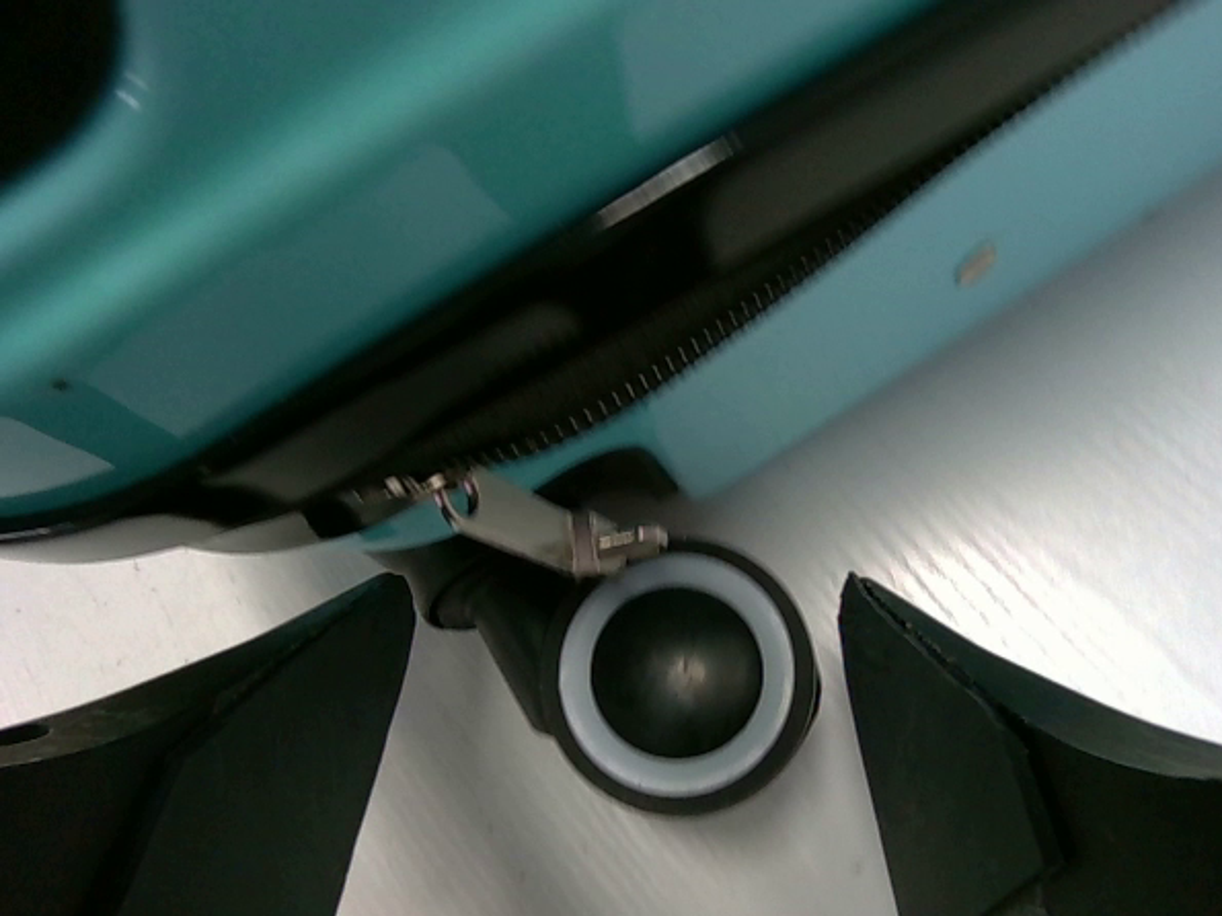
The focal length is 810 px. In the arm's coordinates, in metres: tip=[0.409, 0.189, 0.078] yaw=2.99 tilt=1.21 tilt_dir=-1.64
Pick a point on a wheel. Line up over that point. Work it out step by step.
Wheel: at (682, 687)
Where the gripper would land: (641, 608)
Error right in the picture ≈ 0.008 m
Error up in the picture ≈ -0.016 m
Picture right, in the arm's axes = (cos(yaw), sin(yaw)) = (cos(2.99), sin(2.99)) = (-0.989, 0.151)
Picture up, in the arm's axes = (-sin(yaw), cos(yaw)) = (-0.151, -0.989)
Move = error right * picture right + error up * picture up = 0.008 * (-0.989, 0.151) + (-0.016) * (-0.151, -0.989) = (-0.005, 0.017) m
Target = tip + move = (0.409, 0.189) + (-0.005, 0.017) = (0.404, 0.206) m
Length of the move = sqrt((-0.005)^2 + 0.017^2) = 0.018 m
Lined up already (within 0.02 m)? 0.018 < 0.02, so yes
